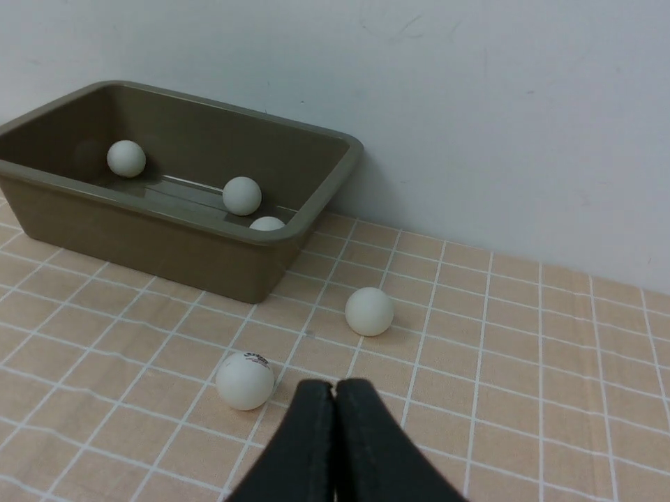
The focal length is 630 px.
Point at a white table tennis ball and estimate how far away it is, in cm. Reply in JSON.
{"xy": [246, 378], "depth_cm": 42.5}
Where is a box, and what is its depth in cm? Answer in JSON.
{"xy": [149, 222], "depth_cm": 50.7}
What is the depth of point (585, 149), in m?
0.579
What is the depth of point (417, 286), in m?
0.596
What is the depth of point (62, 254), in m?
0.578
